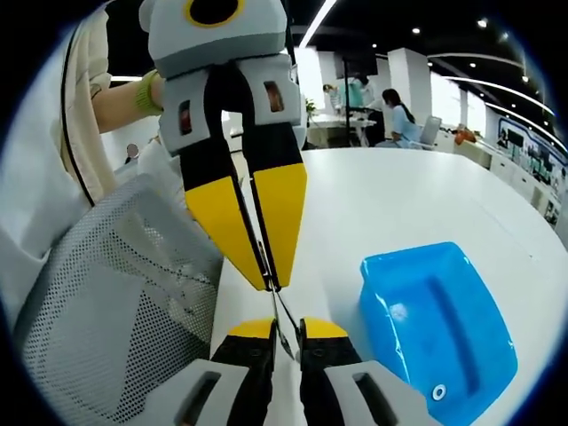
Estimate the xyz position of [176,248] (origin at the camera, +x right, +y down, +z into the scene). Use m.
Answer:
(-0.132, 0.025, 0.196)

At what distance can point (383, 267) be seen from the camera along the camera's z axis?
14.8cm

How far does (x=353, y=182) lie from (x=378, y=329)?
0.334 meters

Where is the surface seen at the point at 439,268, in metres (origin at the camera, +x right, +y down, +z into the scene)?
(0.169, 0.045, 0.151)

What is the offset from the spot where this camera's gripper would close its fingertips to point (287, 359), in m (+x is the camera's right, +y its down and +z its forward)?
(-0.002, 0.052, 0.006)

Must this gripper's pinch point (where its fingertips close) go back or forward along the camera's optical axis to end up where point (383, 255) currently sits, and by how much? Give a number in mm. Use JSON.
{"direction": "forward", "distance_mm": 22}

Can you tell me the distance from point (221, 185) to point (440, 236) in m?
0.308

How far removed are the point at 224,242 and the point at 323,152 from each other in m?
0.626

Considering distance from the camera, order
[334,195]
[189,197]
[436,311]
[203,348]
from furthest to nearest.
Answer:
[334,195] → [203,348] → [436,311] → [189,197]

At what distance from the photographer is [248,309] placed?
177 mm

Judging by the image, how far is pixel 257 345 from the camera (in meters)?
0.069

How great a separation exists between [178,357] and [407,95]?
4.065m

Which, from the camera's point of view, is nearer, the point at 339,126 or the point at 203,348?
the point at 203,348

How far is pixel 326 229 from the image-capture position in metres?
0.269

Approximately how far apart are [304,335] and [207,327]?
15.4cm

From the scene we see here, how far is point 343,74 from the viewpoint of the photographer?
1.271 metres

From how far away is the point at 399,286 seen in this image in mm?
162

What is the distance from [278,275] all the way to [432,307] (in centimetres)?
18.1

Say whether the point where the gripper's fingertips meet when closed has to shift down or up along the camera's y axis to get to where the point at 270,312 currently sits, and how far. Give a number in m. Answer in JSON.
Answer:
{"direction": "down", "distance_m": 0.023}

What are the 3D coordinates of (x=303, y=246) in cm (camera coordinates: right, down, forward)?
(2.3, 2.5, 24.5)

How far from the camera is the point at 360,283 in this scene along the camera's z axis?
186mm

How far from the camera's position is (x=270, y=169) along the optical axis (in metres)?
0.070

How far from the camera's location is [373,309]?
0.131 meters

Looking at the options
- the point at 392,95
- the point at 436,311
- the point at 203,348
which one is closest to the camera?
the point at 436,311

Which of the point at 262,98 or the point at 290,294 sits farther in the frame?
the point at 290,294

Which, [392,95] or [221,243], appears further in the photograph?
[392,95]

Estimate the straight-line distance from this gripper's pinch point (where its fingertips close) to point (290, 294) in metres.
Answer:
0.064
